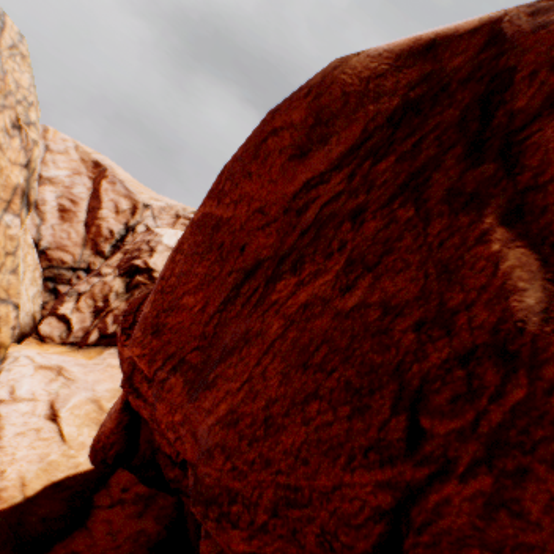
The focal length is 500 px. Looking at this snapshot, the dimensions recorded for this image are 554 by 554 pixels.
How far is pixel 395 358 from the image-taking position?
4179 mm

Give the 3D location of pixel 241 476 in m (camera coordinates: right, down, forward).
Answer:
(-0.34, 2.01, 4.99)

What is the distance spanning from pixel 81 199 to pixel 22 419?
2350 centimetres

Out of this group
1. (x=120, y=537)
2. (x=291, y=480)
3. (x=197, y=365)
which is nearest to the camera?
(x=291, y=480)

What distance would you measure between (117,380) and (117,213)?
17742 millimetres

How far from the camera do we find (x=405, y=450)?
394cm

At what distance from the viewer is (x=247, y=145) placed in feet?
20.9

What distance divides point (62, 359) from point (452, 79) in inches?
981

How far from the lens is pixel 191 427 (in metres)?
6.20

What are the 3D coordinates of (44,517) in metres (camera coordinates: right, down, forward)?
(-9.59, 10.06, 21.21)

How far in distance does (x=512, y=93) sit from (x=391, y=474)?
3.76 m

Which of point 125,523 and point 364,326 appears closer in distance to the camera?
point 364,326

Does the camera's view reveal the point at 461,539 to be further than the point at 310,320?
No

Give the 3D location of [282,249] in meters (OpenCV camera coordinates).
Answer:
(0.08, -0.30, 5.84)

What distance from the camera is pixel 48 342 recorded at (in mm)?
29426

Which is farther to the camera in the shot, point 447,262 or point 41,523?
point 41,523

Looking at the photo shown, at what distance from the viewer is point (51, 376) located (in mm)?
24914

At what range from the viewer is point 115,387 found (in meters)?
25.9

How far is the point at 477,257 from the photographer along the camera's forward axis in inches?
160

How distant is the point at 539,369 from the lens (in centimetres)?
340

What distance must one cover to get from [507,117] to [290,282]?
2698 millimetres

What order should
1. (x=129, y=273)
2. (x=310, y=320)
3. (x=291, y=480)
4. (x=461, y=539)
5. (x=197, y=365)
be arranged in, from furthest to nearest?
(x=129, y=273)
(x=197, y=365)
(x=310, y=320)
(x=291, y=480)
(x=461, y=539)

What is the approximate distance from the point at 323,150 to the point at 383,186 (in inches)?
40.3
